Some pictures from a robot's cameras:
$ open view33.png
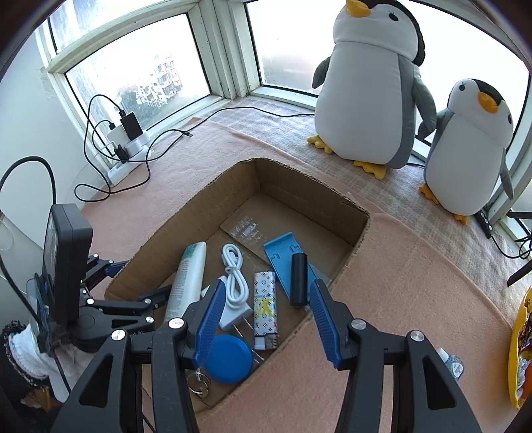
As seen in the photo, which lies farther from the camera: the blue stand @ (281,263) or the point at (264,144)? The farther one is the point at (264,144).
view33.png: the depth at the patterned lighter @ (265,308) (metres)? 0.192 meters.
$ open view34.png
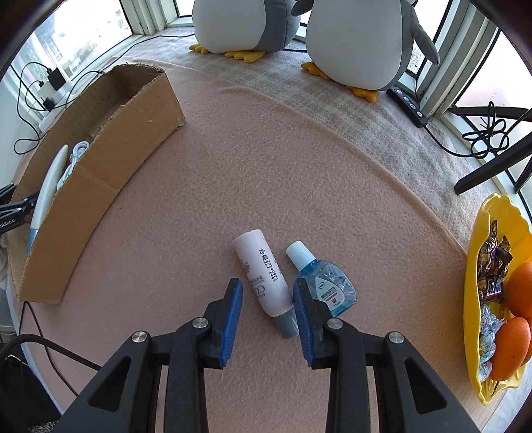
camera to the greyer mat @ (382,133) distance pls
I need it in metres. The depth is 0.173 meters.
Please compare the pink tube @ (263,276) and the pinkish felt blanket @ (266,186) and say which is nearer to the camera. It looks like the pink tube is nearer.
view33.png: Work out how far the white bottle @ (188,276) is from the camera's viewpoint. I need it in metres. Estimated at 0.193 meters.
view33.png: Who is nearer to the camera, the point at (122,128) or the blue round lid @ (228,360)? The blue round lid @ (228,360) is closest.
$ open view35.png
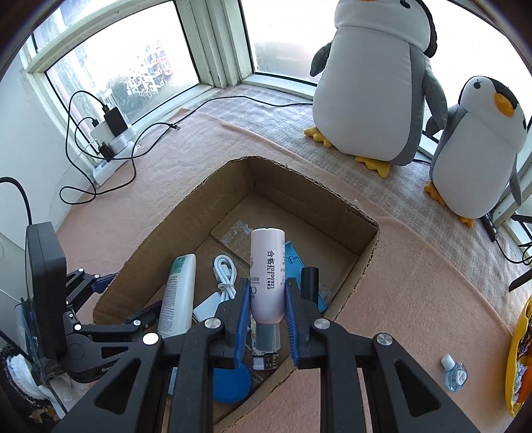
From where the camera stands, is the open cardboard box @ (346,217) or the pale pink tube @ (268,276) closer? The pale pink tube, I think.
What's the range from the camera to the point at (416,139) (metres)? Estimated at 0.203 meters.
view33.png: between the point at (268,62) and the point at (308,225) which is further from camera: I'd go with the point at (268,62).
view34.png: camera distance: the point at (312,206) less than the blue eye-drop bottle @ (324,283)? No.
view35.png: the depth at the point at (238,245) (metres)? 0.225 meters or so.
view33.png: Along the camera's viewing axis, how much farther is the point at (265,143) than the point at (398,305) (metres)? The point at (265,143) is 0.176 meters farther back.
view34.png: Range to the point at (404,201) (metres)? Roughly 0.149 meters from the viewpoint.
